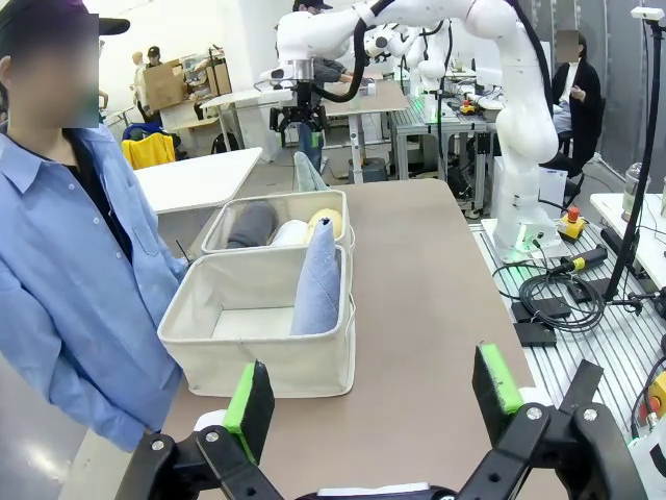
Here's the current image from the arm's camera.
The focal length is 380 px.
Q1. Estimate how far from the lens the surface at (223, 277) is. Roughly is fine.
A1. 0.7 meters.

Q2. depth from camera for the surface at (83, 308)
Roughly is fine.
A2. 0.5 meters.

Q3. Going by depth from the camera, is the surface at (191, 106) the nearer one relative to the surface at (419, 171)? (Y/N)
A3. N.

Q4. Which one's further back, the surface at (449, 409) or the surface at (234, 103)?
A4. The surface at (234, 103).

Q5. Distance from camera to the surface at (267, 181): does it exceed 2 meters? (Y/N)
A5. Y.

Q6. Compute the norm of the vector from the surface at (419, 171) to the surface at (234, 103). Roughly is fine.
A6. 2.0 meters.

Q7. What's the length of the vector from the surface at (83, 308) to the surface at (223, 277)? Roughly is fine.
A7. 0.3 meters.

